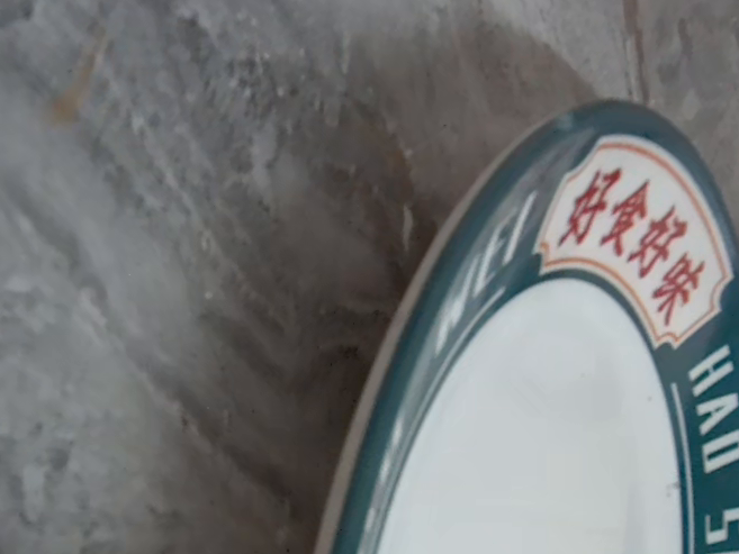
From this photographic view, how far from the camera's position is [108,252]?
3.40 inches

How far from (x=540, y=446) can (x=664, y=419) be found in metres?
0.060

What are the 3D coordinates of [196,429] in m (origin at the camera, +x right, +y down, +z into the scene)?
(-0.023, 0.019, 0.094)

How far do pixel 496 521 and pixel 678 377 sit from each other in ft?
0.261

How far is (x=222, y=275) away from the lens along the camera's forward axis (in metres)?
0.100

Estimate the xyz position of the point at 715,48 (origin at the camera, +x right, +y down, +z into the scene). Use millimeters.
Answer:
(107, -64, 274)

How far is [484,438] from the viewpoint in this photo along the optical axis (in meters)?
0.141

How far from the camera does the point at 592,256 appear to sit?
0.546ft

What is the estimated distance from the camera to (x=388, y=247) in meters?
0.129

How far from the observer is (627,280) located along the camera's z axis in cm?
17.8

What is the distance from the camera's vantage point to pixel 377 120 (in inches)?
5.08

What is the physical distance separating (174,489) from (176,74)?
48 millimetres

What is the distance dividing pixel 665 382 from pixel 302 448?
0.122m

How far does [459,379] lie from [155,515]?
6.3cm

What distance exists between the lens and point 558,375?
165mm

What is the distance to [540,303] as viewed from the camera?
0.157 m

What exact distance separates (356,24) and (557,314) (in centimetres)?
7.0

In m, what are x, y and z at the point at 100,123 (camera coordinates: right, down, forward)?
(-0.031, -0.016, 0.087)
